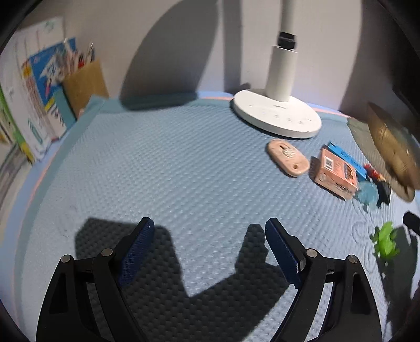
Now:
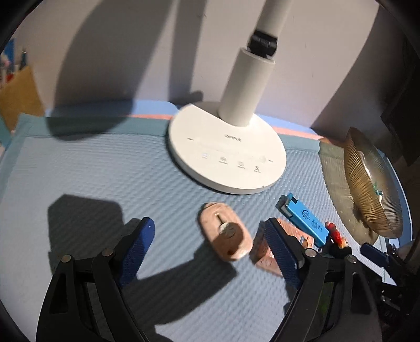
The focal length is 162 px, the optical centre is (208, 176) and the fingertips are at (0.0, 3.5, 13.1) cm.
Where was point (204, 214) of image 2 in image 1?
[270, 144]
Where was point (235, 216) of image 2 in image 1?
[294, 147]
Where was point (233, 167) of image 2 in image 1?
[284, 120]
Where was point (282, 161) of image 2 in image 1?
[318, 121]
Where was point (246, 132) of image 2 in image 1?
[288, 105]
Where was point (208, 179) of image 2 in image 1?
[269, 124]
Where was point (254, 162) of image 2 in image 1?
[298, 119]
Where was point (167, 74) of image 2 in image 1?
[222, 70]
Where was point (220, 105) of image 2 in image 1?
[266, 88]
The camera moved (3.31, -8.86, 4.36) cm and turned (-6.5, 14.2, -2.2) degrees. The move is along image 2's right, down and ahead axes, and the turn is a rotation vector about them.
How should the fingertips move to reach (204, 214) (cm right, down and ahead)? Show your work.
In image 1: (270, 144)
Lens distortion: small
Without the rotation = (270, 144) rotated by (6.5, -14.2, 2.2) degrees = (230, 129)
Disparity in y = 129 − 214 = -85 px
Pixels from centre = 129 − 176 = -47 px
Depth = (focal length × move down − pixels from centre × move ahead) / disparity = (162 × (-8.86) − (-47) × 4.36) / (-85) = (-1435.32 − (-204.92)) / (-85) = -1230.4 / (-85) = 14.5 cm
Right of the camera = (x − centre x) × depth / focal length = (204 − 208) × 14.5 / 162 = -0.4 cm
Down from the camera = (y − centre y) × depth / focal length = (214 − 176) × 14.5 / 162 = 3.4 cm
From the fingertips = (right, down, depth) − fingertips = (-0.4, 3.4, 14.5) − (0.0, 3.5, 13.1) = (-0.4, -0.1, 1.4) cm
Between the fingers? maybe
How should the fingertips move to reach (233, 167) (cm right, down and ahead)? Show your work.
In image 1: (284, 120)
Lens distortion: too large to triangulate
Estimated depth ≈ 16.5 cm
Right of the camera = (x − centre x) × depth / focal length = (233 − 208) × 16.5 / 162 = 2.5 cm
Down from the camera = (y − centre y) × depth / focal length = (167 − 176) × 16.5 / 162 = -0.9 cm
From the fingertips = (right, down, depth) − fingertips = (2.5, -0.9, 16.5) − (0.0, 3.5, 13.1) = (2.5, -4.4, 3.4) cm
Between the fingers? no
